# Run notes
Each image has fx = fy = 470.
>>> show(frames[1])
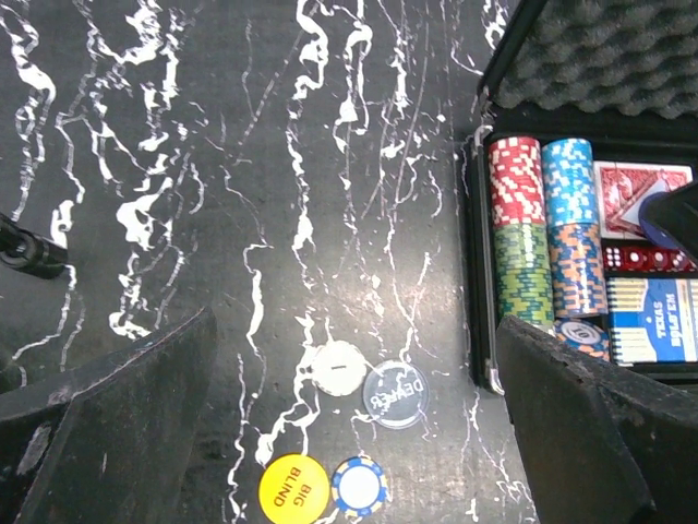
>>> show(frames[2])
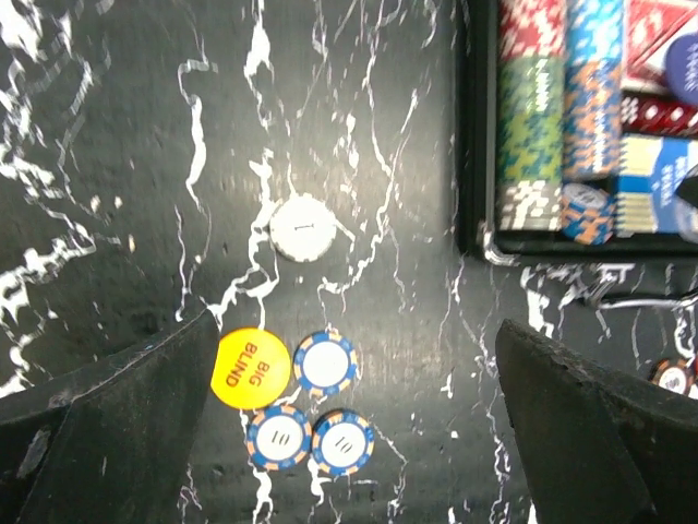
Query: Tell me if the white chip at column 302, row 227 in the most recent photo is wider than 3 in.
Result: no
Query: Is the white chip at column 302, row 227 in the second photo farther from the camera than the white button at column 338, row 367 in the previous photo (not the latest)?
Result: no
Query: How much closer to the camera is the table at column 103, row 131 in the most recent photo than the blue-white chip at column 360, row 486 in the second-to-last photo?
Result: 3.1 in
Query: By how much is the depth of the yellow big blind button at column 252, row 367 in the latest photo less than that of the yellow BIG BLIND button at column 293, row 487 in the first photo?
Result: 1.9 in
